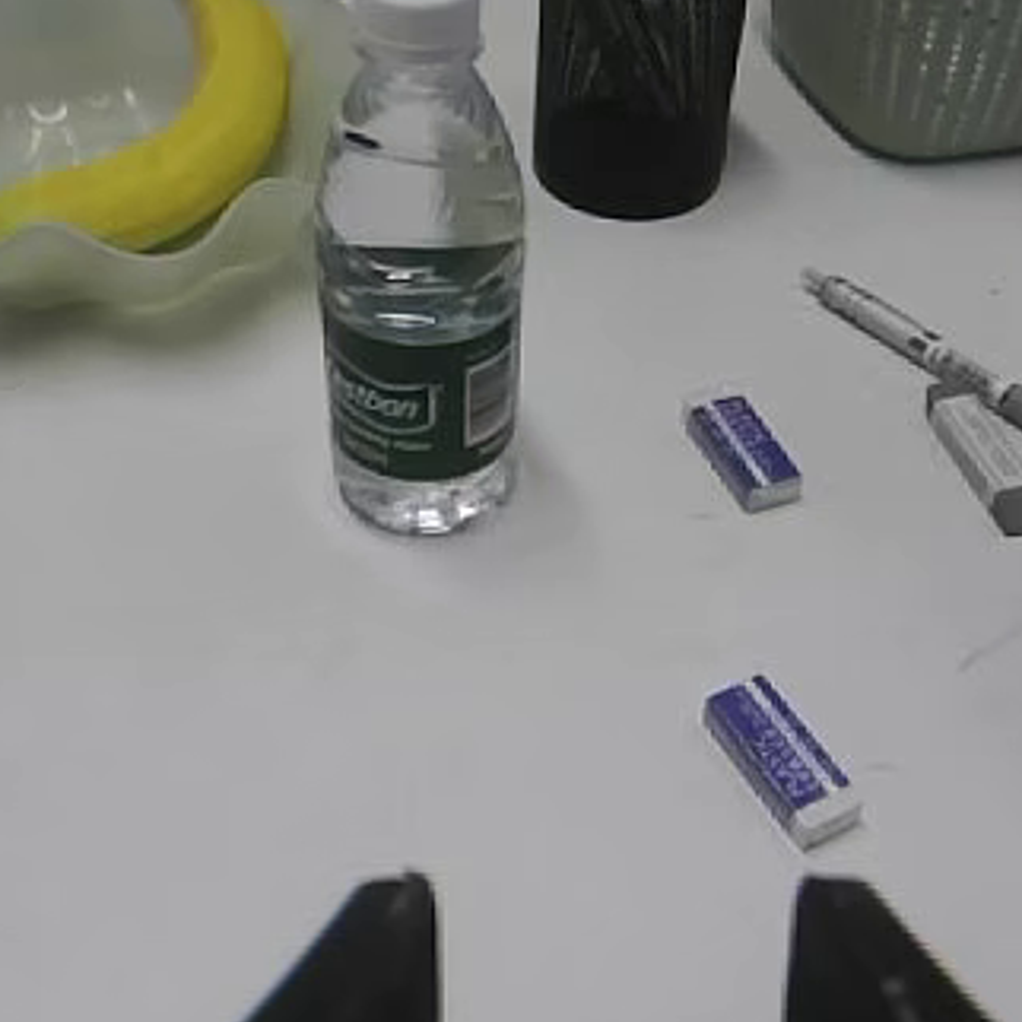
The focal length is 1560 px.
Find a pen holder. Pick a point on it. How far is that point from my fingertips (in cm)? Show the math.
Where the fingertips would meet: at (603, 981), depth: about 12.0 cm
Pen holder: at (642, 26), depth: about 55.5 cm
Forward = object depth - fingertip depth = 55.5 - 12.0 = 43.5 cm
Right of the fingertips: about 2.2 cm
Down from the fingertips: about -22.4 cm
Total distance = sqrt(forward^2 + right^2 + down^2) = sqrt(43.5^2 + 2.2^2 + (-22.4)^2) = 49.0 cm
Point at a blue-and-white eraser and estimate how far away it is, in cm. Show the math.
Position in the image: (747, 715)
Opposite edges: (727, 687), (836, 831)
Apparent size = sqrt((836 - 727)^2 + (831 - 687)^2) = 181 px
True size: about 5.1 cm
Depth = focal length * true size / apparent size = 1560 * 5.1 / 181 = 44.0 cm
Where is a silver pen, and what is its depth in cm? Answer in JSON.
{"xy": [861, 309], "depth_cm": 57.1}
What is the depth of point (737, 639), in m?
0.467
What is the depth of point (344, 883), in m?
0.401
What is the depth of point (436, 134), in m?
0.401
